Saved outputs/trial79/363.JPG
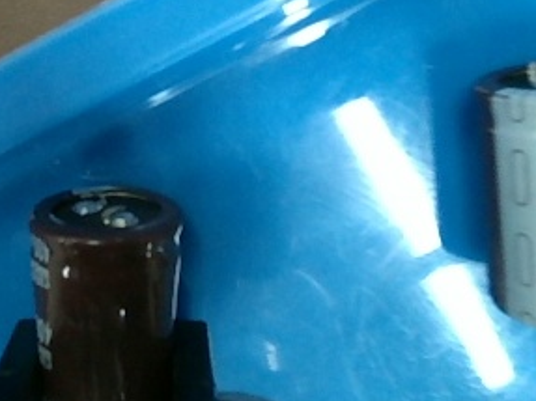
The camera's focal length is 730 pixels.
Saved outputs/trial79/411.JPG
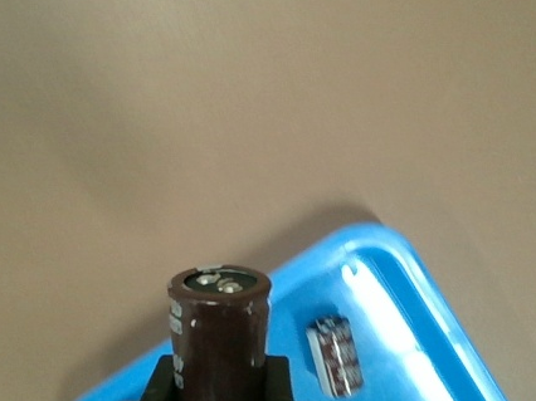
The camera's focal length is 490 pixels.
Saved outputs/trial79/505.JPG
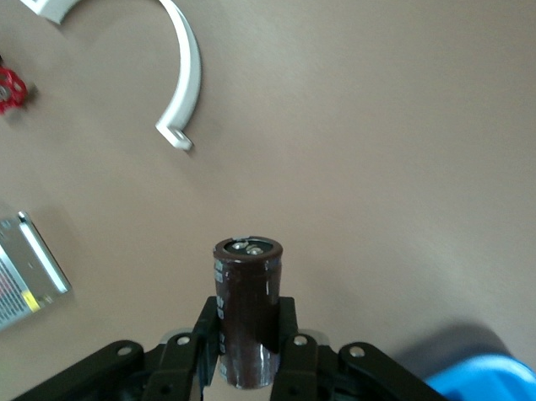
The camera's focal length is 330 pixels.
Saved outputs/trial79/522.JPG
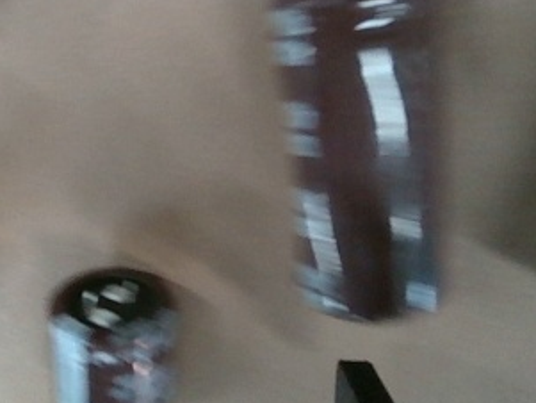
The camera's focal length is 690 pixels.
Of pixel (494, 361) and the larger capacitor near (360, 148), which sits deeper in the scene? pixel (494, 361)
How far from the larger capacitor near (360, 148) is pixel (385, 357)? 6.9 cm
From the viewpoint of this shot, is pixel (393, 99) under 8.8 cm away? no
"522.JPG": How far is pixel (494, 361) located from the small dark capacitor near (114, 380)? 8.6 cm
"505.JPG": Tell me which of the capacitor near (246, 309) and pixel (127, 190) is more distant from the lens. pixel (127, 190)
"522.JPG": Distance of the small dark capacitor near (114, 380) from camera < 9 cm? no
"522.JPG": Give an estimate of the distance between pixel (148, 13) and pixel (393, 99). 6.0 cm
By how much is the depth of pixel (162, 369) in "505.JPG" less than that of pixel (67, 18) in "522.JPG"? 5.7 cm
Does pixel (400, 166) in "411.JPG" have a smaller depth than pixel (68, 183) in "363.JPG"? no
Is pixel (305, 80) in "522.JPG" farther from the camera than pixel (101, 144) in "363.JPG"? no
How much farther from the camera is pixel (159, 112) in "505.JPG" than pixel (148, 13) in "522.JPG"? 16.6 cm
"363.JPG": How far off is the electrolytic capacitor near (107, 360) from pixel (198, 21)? 6.2 cm
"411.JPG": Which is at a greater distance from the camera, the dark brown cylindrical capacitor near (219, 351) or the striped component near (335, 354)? the striped component
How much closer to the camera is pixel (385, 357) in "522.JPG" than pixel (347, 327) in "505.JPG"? 14.3 cm
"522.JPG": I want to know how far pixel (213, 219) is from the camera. 16.7 cm
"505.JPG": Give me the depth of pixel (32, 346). 38.2 cm
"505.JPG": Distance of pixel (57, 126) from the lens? 33.3 cm
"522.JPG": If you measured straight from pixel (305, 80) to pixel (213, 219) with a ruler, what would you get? 5.8 cm
